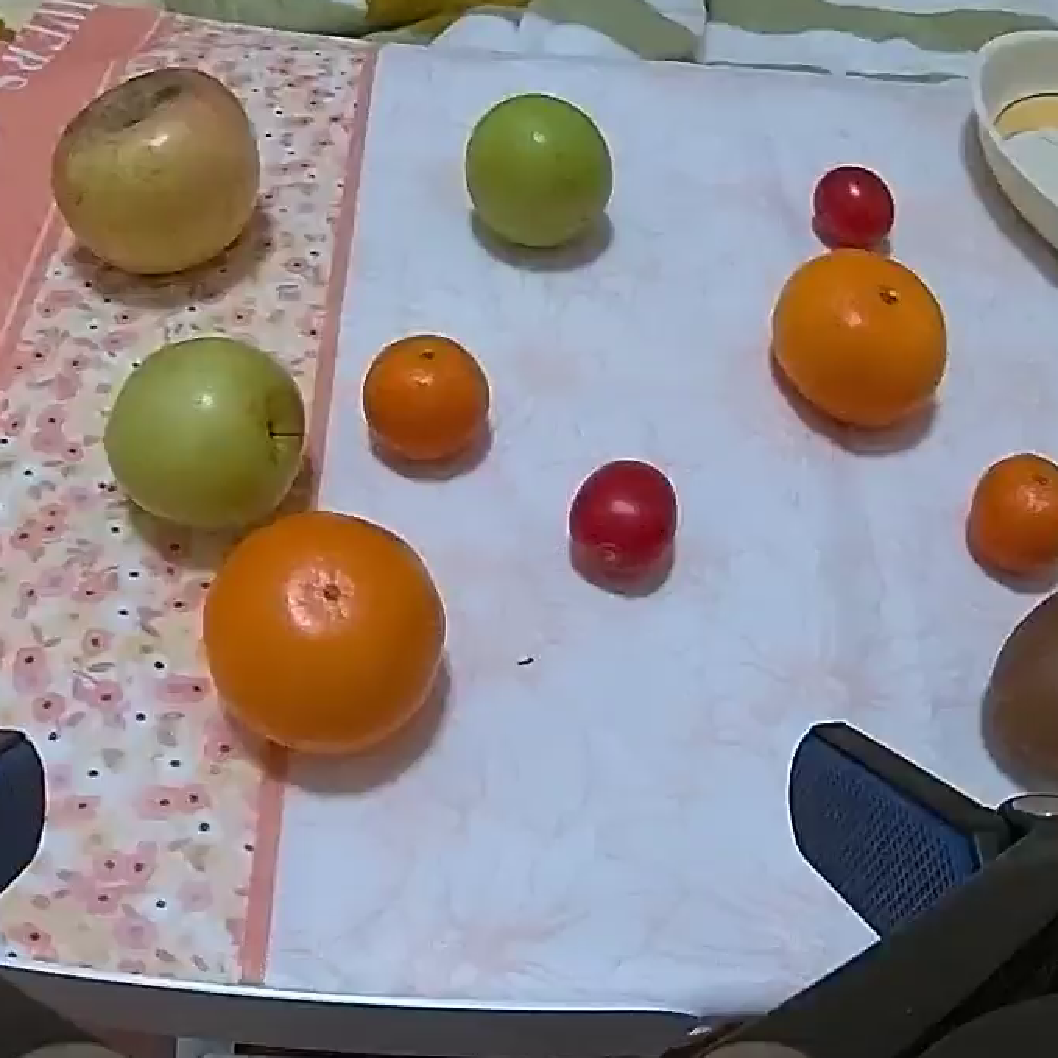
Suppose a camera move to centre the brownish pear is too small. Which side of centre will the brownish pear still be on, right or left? left
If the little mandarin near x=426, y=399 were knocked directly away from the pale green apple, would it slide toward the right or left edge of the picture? right
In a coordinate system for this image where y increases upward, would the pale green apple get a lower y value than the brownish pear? yes
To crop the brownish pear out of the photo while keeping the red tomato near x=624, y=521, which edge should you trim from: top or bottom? top
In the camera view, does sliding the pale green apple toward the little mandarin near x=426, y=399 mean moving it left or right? right
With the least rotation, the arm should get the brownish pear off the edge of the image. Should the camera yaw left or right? right
